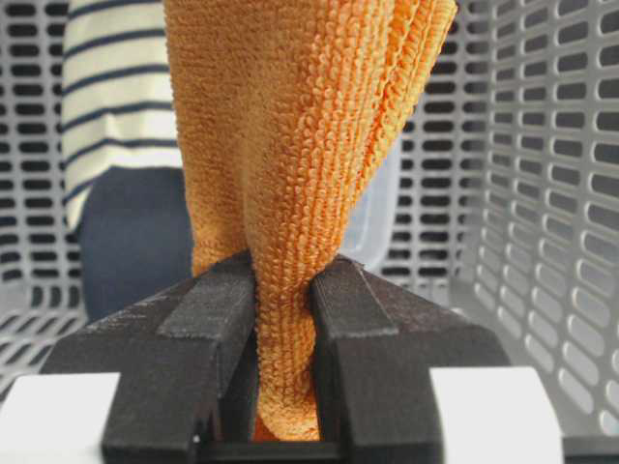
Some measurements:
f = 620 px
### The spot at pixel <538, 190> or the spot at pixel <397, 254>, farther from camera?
spot at pixel <397, 254>

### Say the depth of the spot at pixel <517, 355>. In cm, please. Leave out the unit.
37.9

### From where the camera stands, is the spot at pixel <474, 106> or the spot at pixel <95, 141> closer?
spot at pixel <95, 141>

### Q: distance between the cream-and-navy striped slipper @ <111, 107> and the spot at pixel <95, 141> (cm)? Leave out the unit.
2.1

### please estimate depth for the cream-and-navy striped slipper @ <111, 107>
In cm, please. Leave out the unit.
33.4

